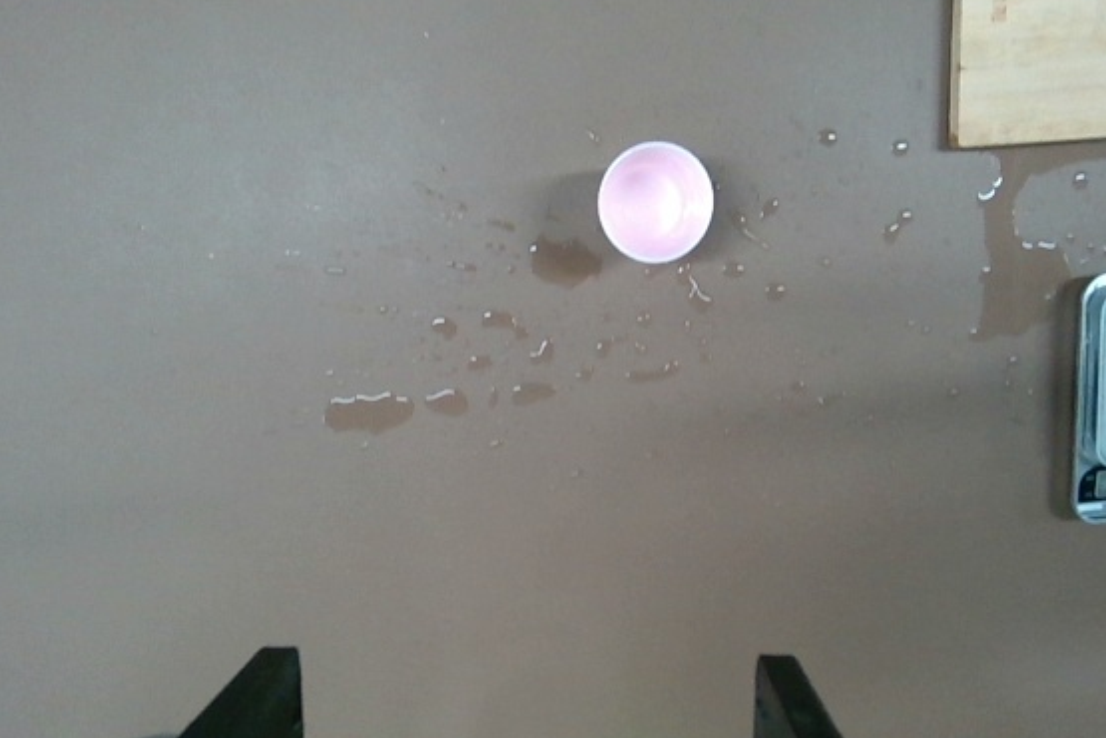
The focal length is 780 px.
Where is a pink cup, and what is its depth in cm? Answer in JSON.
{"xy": [654, 192], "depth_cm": 57.5}
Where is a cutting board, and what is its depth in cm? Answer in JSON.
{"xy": [1071, 52], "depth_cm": 55.5}
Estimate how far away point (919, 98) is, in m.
0.57
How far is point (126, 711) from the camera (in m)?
0.69
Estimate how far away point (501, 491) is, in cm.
64.6
